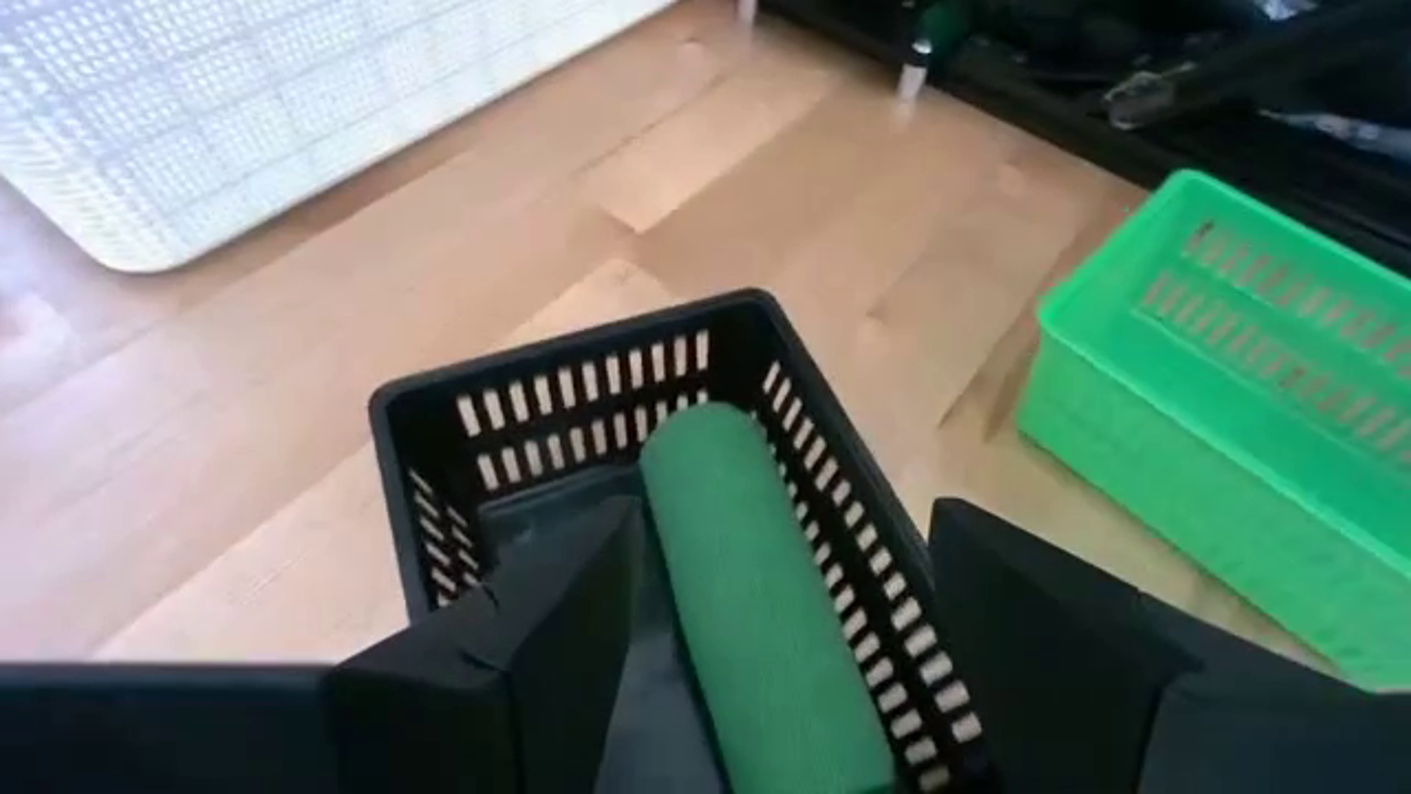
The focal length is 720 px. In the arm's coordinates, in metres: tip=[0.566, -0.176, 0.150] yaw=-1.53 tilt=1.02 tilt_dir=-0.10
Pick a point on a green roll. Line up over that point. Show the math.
Green roll: at (750, 601)
Where the gripper would land: (667, 710)
Offset right in the image ≈ 0.016 m
Offset up in the image ≈ 0.020 m
Image right, in the arm's axes = (cos(yaw), sin(yaw)) = (cos(-1.53), sin(-1.53)) = (0.041, -0.999)
Image up, in the arm's axes = (-sin(yaw), cos(yaw)) = (0.999, 0.041)
Move = offset right * image right + offset up * image up = 0.016 * (0.041, -0.999) + 0.020 * (0.999, 0.041) = (0.021, -0.015) m
Goal = tip + move = (0.566, -0.176) + (0.021, -0.015) = (0.587, -0.191) m
Length of the move = sqrt(0.021^2 + (-0.015)^2) = 0.026 m
Lined up before the move (within 0.02 m)? 0.026 >= 0.02, so no
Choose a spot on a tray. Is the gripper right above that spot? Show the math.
Tray: at (475, 431)
Where the gripper would land: (667, 710)
Offset right in the image ≈ -0.061 m
Offset up in the image ≈ 0.066 m
Image right, in the arm's axes = (cos(yaw), sin(yaw)) = (cos(-1.53), sin(-1.53)) = (0.041, -0.999)
Image up, in the arm's axes = (-sin(yaw), cos(yaw)) = (0.999, 0.041)
Move = offset right * image right + offset up * image up = -0.061 * (0.041, -0.999) + 0.066 * (0.999, 0.041) = (0.063, 0.064) m
Goal = tip + move = (0.566, -0.176) + (0.063, 0.064) = (0.629, -0.112) m
Length of the move = sqrt(0.063^2 + 0.064^2) = 0.090 m
Lined up (within 0.02 m)? 0.090 >= 0.02, so no
